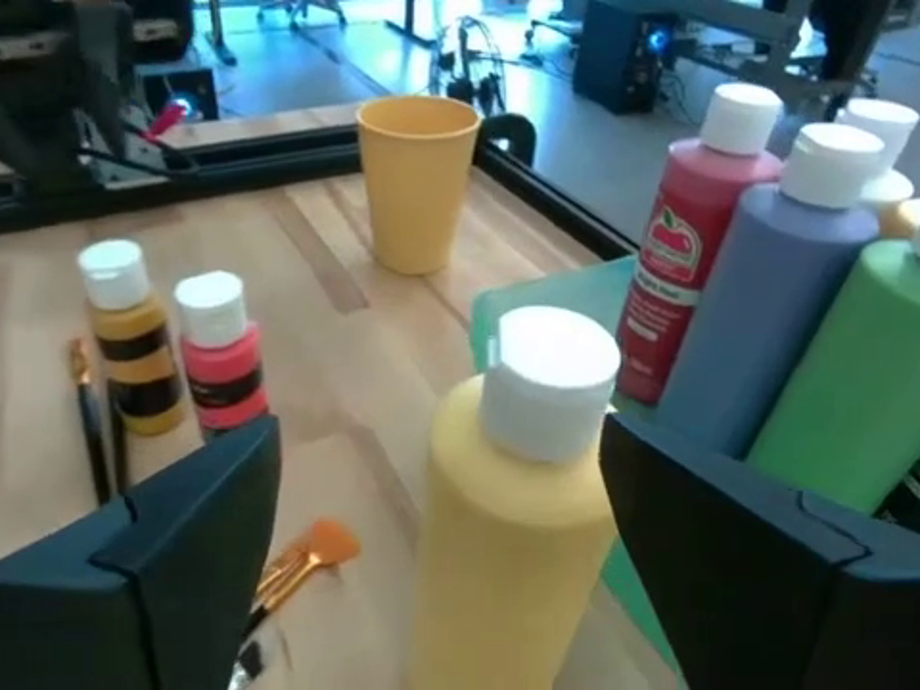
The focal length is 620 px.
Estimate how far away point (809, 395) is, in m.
0.23
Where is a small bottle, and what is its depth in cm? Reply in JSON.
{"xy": [125, 305], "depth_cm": 27.4}
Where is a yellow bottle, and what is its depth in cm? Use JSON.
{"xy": [518, 524], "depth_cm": 13.0}
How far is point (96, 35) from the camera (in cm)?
30.0
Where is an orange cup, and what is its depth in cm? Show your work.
Position in the image: (407, 221)
Edge pixels: (418, 96), (418, 275)
Size in pixels = 275 - 96 = 179 px
True size ≈ 12.2 cm
Depth = focal length * true size / size in pixels = 620 * 12.2 / 179 = 42.3 cm
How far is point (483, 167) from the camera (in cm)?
57.9
